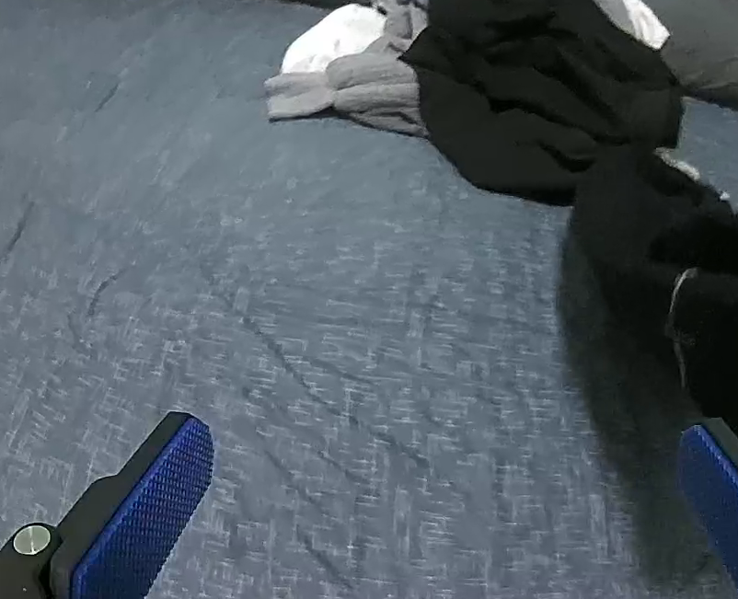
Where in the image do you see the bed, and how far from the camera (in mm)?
(167, 212), 493 mm

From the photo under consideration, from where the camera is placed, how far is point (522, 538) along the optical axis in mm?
344

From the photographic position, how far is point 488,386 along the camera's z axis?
418 mm

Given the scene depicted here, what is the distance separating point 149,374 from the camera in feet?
1.252

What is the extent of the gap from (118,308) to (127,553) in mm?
371

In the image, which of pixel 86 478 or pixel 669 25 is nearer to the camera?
pixel 86 478

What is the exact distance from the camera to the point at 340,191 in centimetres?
53.8

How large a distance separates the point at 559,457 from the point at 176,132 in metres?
0.489

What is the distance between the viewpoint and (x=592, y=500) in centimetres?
36.5

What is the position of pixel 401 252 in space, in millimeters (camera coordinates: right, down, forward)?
(28, -41, 495)

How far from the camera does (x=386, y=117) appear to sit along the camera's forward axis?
0.618 metres

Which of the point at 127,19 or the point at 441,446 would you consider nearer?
the point at 441,446

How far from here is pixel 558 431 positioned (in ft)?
1.303

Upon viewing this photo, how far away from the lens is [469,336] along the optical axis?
44.7 cm

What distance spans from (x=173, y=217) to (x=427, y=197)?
243 millimetres

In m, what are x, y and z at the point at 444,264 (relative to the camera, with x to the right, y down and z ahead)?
(0.066, -0.030, 0.495)

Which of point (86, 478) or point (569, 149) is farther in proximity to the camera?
point (569, 149)

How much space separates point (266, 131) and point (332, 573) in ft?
1.471
